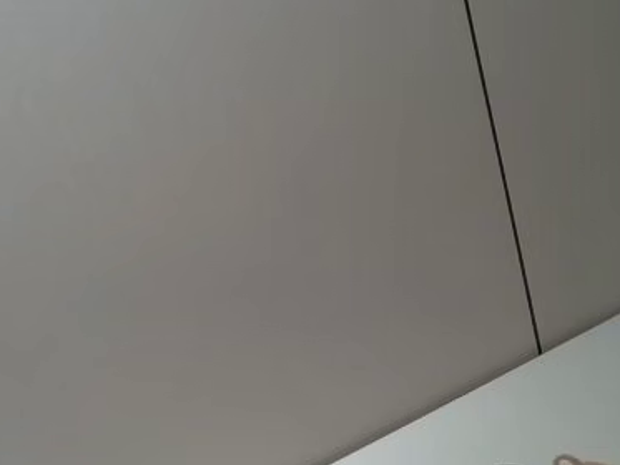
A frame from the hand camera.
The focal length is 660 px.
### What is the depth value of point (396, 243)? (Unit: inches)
23.3 inches.

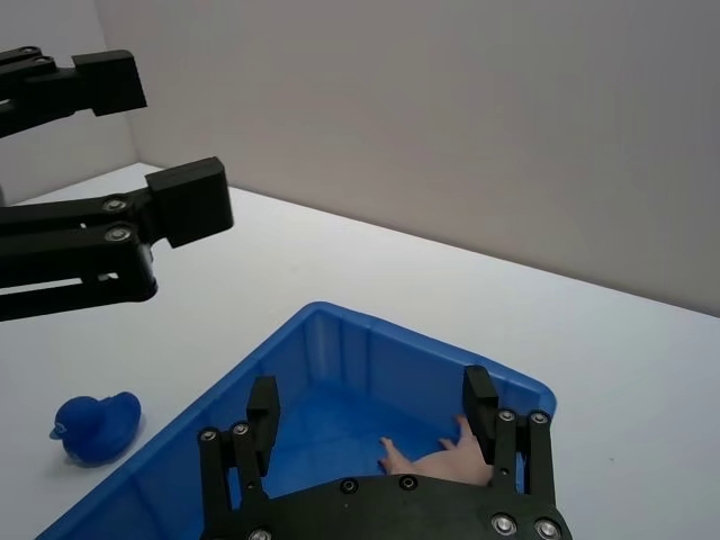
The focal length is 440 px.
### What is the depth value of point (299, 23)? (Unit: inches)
20.0 inches.

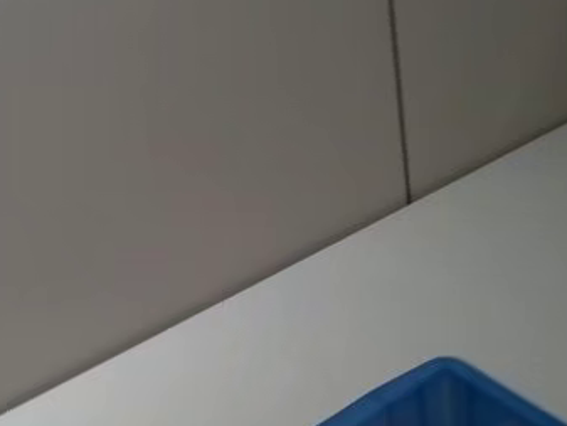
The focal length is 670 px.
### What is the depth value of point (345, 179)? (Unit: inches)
25.2 inches.

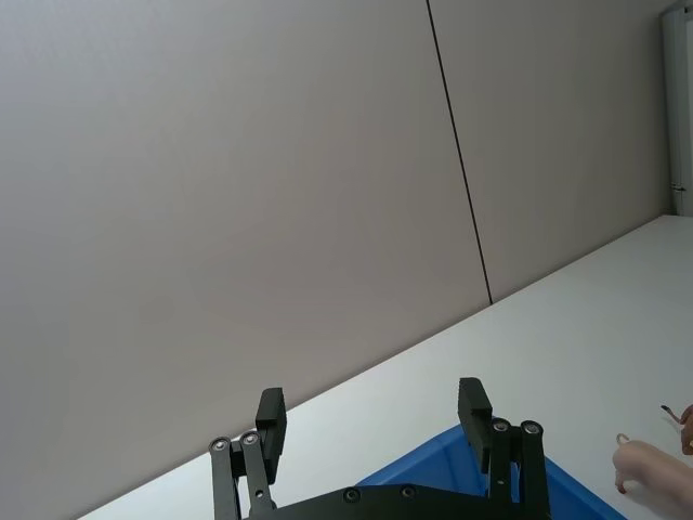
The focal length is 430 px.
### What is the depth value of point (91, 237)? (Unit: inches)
17.8 inches.

